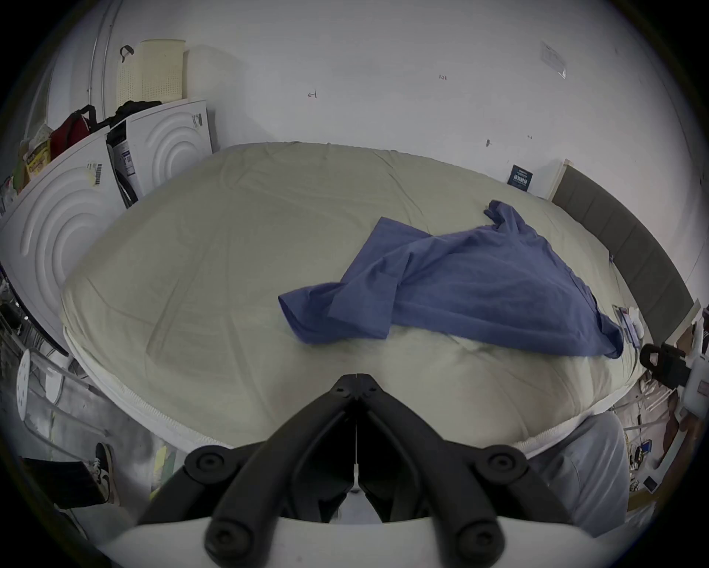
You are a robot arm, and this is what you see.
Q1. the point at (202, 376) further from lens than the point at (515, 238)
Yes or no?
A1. no

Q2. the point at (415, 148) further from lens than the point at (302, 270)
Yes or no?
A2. yes

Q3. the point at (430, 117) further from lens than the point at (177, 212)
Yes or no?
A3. yes

